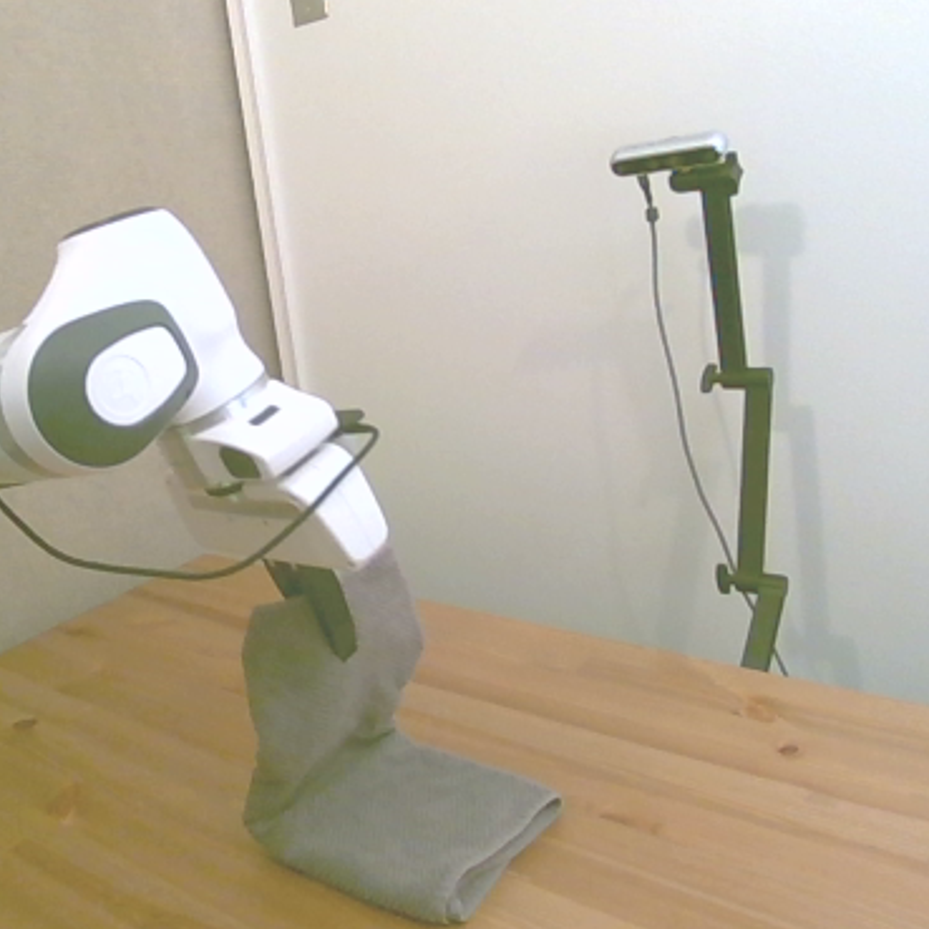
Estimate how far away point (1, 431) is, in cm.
57.1
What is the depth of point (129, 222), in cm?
59.6
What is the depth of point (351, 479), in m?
0.626
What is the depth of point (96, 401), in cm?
54.8
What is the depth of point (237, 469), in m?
0.628
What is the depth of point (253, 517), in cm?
69.1
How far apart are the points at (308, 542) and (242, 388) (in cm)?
10.9
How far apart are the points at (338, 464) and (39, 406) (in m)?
0.184
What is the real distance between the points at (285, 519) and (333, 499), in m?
0.056
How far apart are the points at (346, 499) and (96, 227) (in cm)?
22.2
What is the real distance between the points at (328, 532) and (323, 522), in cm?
0.8
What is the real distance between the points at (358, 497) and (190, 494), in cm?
17.2
